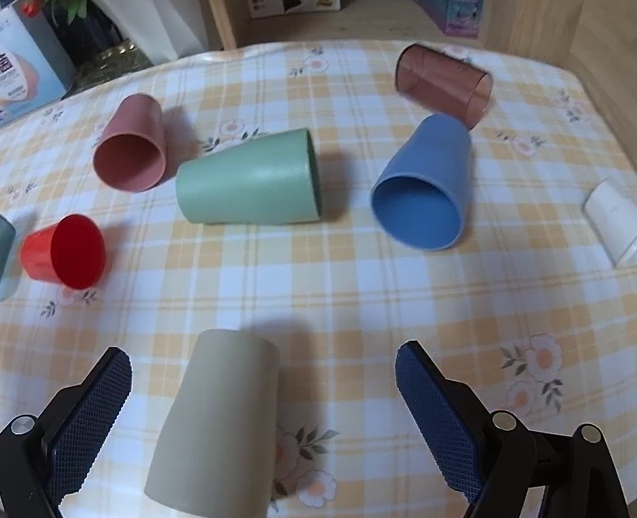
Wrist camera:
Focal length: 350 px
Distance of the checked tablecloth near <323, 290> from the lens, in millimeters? 257 millimeters
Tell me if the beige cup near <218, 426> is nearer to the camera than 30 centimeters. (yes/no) yes
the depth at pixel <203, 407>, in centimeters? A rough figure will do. 16 centimeters
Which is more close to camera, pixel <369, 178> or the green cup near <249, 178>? the green cup near <249, 178>
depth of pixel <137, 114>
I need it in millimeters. 283 millimeters
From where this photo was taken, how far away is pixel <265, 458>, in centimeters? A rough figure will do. 16 centimeters
